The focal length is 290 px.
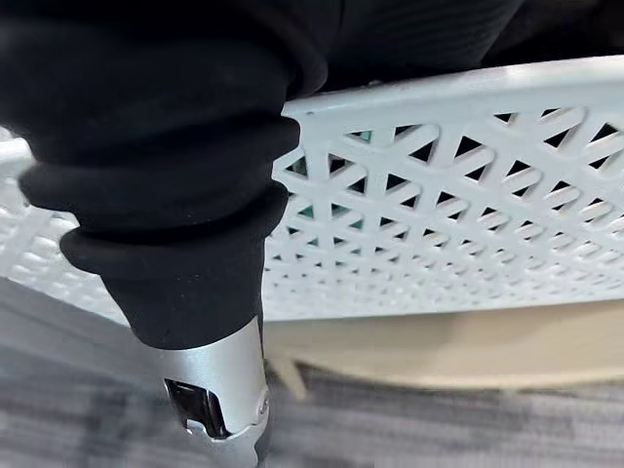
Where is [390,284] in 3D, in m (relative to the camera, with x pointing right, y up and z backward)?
(0.056, -0.025, -0.191)

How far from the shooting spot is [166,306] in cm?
6.7

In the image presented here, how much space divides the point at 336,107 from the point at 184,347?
82mm

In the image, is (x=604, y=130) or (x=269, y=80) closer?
(x=269, y=80)

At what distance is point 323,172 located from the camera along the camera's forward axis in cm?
11.6

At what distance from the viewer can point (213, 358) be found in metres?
0.077

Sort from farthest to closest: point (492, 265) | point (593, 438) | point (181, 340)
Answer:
point (593, 438), point (492, 265), point (181, 340)

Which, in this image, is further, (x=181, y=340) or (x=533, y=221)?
(x=533, y=221)

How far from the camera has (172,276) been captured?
0.061 m

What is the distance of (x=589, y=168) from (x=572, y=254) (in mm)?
76

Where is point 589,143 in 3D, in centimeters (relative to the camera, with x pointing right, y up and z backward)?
(11.0, 3.9, -11.2)

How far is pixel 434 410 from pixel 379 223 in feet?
1.817

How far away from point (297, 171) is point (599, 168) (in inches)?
4.98

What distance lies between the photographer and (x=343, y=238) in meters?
0.156

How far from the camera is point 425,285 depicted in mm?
194

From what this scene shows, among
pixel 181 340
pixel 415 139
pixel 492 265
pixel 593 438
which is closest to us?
pixel 181 340

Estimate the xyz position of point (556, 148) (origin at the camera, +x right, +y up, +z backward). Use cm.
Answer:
(9.9, 3.8, -11.4)

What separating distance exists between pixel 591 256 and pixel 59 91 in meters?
0.250

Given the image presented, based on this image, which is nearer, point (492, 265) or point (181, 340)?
point (181, 340)

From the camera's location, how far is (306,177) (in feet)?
0.382

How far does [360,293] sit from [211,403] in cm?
13.7

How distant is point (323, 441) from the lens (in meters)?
0.544

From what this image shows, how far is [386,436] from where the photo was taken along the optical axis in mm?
539
